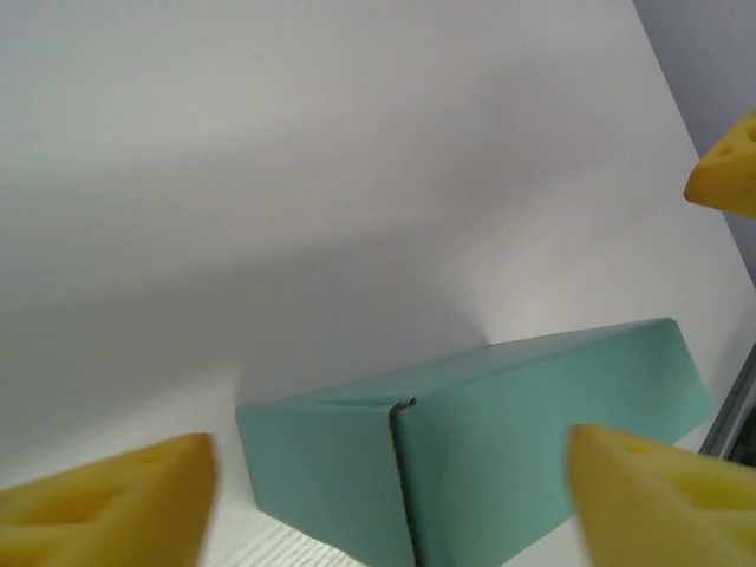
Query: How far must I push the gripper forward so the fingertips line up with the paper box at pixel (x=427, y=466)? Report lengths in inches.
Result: roughly 0.2 inches
